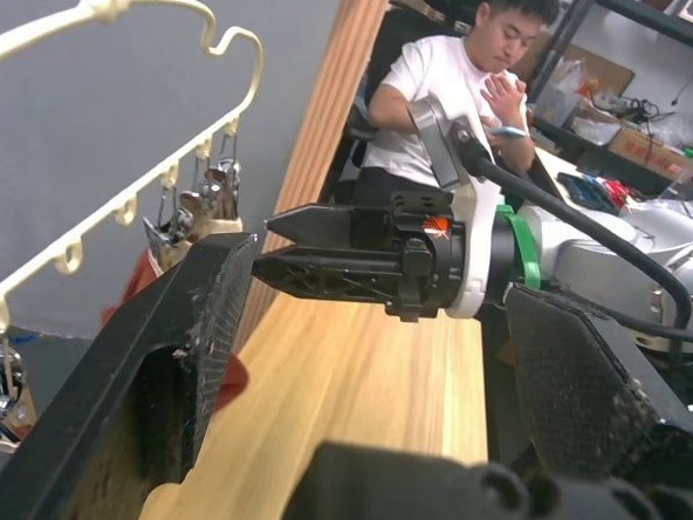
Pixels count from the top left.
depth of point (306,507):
2.1 in
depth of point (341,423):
18.6 in
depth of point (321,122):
19.0 in
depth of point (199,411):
2.8 in
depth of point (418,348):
23.0 in
